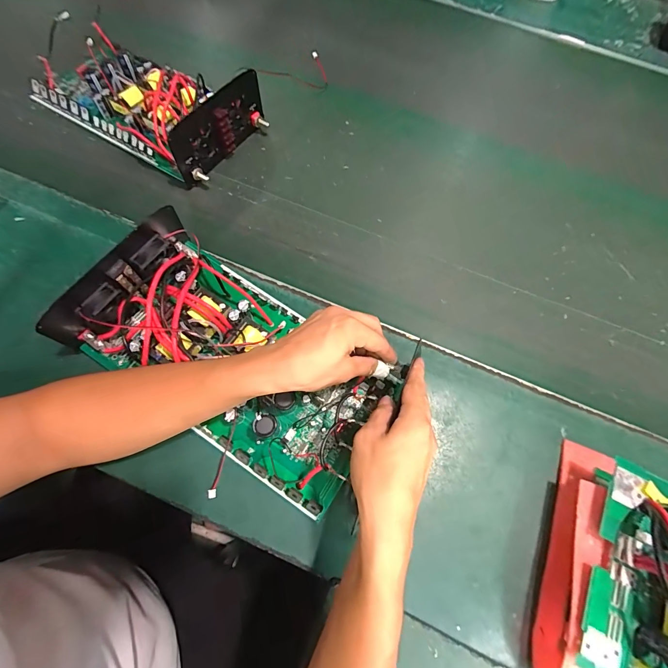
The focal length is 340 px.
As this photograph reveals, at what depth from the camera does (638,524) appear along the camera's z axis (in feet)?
1.052

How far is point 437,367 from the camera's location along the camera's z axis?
43.2cm

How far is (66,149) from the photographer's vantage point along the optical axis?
1.790 ft

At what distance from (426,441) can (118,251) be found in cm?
36.9

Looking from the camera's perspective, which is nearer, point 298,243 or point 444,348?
point 444,348

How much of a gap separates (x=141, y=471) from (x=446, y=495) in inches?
13.20

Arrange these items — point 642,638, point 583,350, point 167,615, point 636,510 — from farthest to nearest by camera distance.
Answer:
point 583,350 > point 167,615 > point 636,510 > point 642,638

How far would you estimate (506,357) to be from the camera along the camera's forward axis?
44.6cm

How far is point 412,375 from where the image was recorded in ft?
1.055

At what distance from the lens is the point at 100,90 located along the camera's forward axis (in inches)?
21.13

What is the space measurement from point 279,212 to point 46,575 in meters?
0.498

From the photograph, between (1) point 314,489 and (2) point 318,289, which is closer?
(1) point 314,489

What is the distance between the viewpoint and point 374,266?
1.617 feet

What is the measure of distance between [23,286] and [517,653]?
2.256 ft

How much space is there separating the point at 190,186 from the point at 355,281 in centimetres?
29.4

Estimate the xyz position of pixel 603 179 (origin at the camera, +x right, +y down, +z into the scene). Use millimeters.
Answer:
(487, -279, 616)

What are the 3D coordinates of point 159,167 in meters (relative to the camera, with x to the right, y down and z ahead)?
(-0.271, -0.257, 0.528)

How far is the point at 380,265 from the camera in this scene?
0.494m

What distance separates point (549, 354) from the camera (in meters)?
0.454

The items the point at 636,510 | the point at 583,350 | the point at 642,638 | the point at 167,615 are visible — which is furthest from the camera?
the point at 583,350

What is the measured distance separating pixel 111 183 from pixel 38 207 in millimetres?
101

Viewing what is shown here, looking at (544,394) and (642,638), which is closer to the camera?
(642,638)

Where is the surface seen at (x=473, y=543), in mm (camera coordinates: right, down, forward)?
(148, 222, 360)
